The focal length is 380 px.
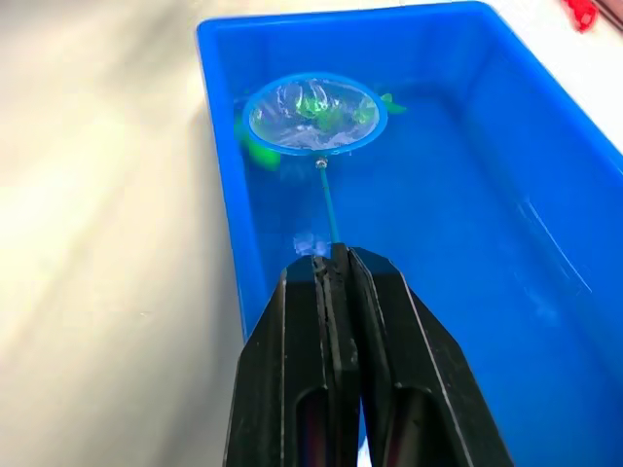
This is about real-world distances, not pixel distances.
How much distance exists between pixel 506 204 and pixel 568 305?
0.217 feet

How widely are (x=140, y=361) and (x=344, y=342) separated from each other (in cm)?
15.9

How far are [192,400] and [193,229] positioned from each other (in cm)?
9.8

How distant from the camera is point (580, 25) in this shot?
1.253 feet

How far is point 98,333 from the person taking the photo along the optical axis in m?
0.194

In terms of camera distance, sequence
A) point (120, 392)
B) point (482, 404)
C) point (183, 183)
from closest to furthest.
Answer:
point (482, 404)
point (120, 392)
point (183, 183)

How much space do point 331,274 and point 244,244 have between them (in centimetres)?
8.1

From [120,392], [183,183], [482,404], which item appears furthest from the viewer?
[183,183]

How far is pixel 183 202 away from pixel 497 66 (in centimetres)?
21.4

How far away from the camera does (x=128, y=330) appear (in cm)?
19.5

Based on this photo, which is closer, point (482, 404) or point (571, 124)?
point (482, 404)

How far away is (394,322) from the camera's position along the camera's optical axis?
6.3 cm

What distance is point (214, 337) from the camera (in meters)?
0.191

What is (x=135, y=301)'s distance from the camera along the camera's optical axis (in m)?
0.204

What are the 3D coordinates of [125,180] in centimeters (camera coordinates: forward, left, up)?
(25.1, 12.3, 3.3)

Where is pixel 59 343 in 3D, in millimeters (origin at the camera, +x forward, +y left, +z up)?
(190, 126, -57)

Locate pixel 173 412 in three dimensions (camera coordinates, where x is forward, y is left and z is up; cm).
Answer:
(17.2, 6.2, -8.2)

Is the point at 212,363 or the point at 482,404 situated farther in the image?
the point at 212,363

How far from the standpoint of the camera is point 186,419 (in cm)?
16.9

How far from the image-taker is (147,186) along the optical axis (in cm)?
24.9

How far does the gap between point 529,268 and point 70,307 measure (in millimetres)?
249

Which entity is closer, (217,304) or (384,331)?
(384,331)

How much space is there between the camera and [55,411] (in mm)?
173
